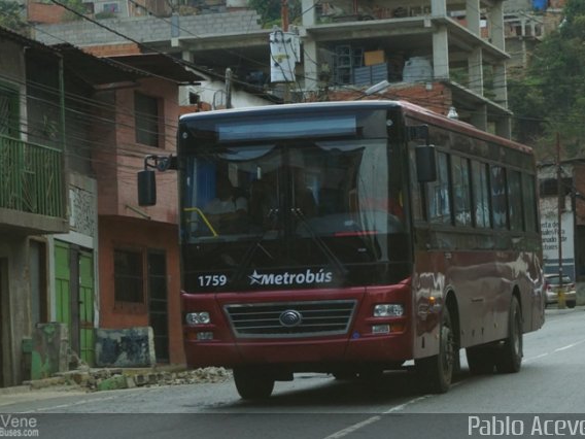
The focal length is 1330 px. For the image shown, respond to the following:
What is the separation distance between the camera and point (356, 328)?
13.6 meters

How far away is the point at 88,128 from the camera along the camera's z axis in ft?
97.6

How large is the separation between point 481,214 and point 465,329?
1811mm

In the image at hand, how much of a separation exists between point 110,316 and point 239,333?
17.2 meters

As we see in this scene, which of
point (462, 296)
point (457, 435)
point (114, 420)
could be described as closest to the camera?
point (457, 435)

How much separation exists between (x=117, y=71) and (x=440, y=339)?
612 inches

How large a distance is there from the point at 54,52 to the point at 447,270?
1386 cm

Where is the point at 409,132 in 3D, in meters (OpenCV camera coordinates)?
(1.24, -0.92, 14.08)

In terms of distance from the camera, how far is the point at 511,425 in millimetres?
11574

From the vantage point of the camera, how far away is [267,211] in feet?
45.8

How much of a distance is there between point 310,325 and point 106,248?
17.5m

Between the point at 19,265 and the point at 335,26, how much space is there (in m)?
40.0

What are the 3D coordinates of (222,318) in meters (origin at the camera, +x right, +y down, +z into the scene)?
(-0.73, 1.04, 13.92)

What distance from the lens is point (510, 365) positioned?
1870 centimetres

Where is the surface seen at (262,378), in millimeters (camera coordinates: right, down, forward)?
(-355, 1857, 15516)

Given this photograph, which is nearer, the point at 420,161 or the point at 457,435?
the point at 457,435

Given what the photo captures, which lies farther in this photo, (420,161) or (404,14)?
(404,14)

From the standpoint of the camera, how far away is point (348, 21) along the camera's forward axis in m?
65.1

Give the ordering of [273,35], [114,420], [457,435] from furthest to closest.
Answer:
[273,35] > [114,420] > [457,435]

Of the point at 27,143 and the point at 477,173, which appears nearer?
the point at 477,173

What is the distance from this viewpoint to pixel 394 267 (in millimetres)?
13701

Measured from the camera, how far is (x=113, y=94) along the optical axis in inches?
1197

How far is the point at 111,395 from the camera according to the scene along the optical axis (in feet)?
63.0
